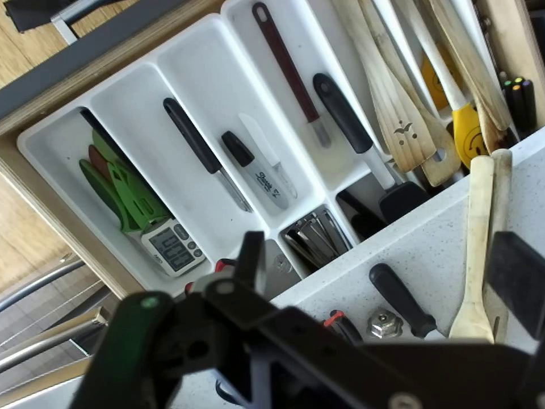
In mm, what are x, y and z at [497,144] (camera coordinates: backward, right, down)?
(-560, 311, -84)

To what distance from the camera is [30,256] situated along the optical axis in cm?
138.0

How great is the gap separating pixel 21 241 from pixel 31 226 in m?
0.06

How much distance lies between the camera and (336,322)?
1.593 ft

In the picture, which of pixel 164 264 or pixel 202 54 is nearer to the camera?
pixel 202 54

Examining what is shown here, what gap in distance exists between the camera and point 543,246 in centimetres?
51.2

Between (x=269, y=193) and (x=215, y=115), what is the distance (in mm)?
132

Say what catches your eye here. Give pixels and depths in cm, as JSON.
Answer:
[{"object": "metal knob", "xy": [385, 324], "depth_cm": 48.8}]

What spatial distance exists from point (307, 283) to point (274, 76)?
269mm

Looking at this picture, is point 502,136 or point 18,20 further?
point 18,20

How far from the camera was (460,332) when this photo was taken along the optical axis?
0.54m

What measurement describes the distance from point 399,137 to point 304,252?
21.4 centimetres

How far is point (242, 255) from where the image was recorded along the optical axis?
5.49 inches

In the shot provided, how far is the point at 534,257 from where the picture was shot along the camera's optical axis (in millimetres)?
129

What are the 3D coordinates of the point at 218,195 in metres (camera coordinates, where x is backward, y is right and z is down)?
(-0.600, -0.076, -0.013)

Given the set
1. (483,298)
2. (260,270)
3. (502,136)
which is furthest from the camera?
(502,136)

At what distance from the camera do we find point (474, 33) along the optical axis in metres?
0.54

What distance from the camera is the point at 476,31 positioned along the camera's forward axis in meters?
0.53
